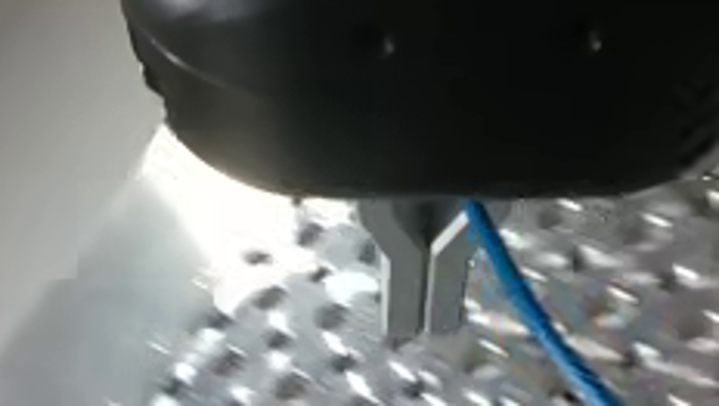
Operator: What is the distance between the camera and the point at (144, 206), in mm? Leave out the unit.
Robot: 273
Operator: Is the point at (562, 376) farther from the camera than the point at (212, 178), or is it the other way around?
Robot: point at (212, 178)
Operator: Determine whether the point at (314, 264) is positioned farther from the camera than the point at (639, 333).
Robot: yes
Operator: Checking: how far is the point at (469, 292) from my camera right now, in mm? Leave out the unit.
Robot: 213
